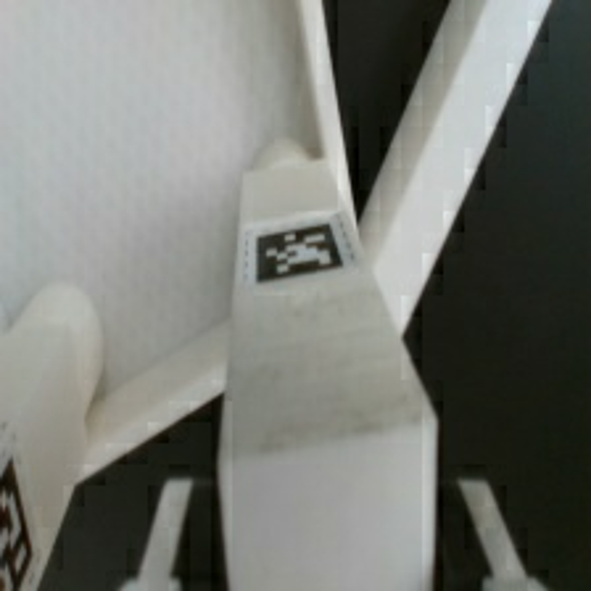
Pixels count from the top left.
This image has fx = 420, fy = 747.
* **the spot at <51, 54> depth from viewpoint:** 16.1 cm
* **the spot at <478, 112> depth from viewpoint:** 15.6 cm
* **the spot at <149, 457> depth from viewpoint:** 20.3 cm
